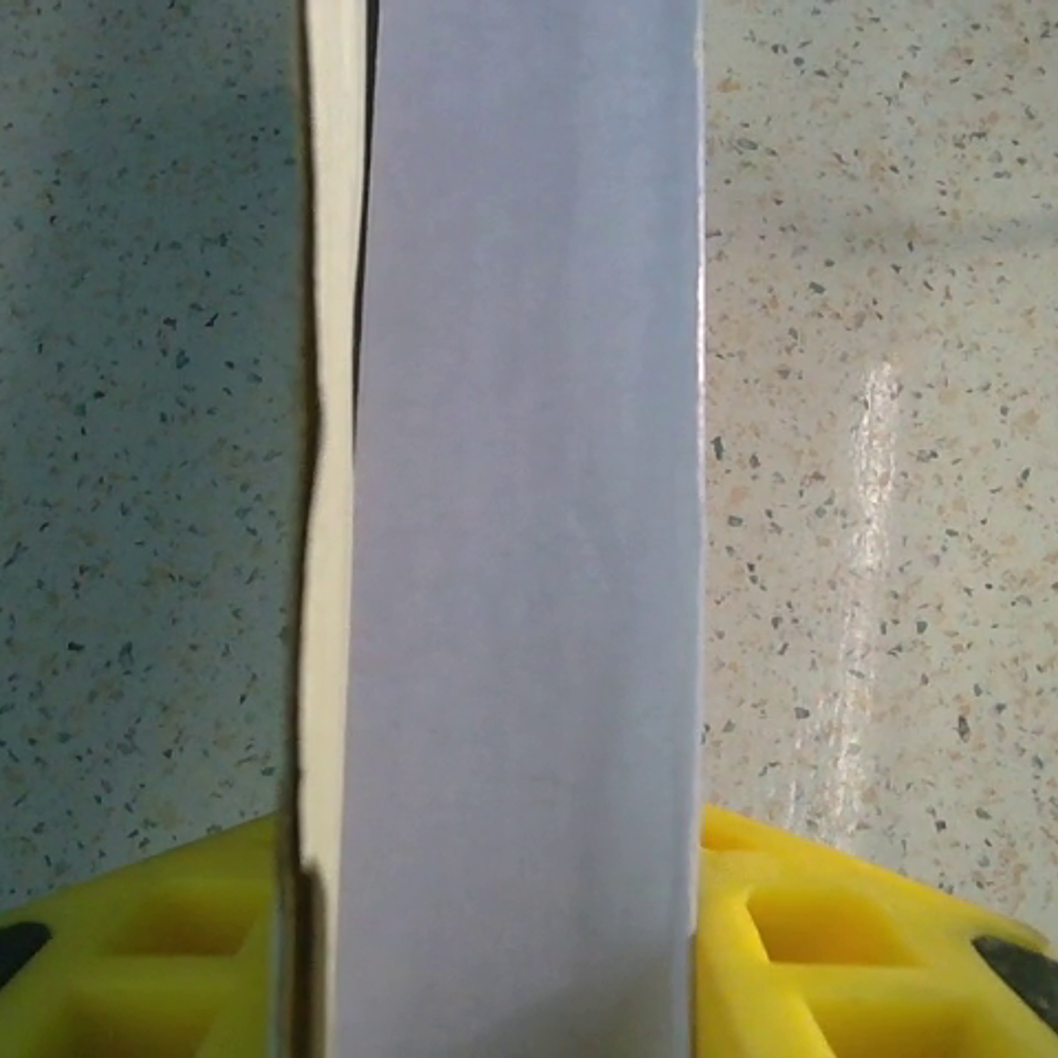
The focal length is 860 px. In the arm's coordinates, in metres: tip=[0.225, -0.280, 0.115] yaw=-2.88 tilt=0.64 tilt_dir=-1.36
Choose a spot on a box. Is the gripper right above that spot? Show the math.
Box: at (527, 552)
Going straight down, the gripper lands at: (505, 843)
Error right in the image ≈ 0.001 m
Error up in the image ≈ 0.028 m
Image right, in the arm's axes = (cos(yaw), sin(yaw)) = (cos(-2.88), sin(-2.88)) = (-0.966, -0.259)
Image up, in the arm's axes = (-sin(yaw), cos(yaw)) = (0.259, -0.966)
Move = error right × image right + error up × image up = 0.001 × (-0.966, -0.259) + 0.028 × (0.259, -0.966) = (0.006, -0.027) m
Goal = tip + move = (0.225, -0.280) + (0.006, -0.027) = (0.231, -0.307) m
Length of the move = √(0.006² + (-0.027)²) = 0.028 m
Lined up (within 0.02 m)? 0.028 ≥ 0.02, so no
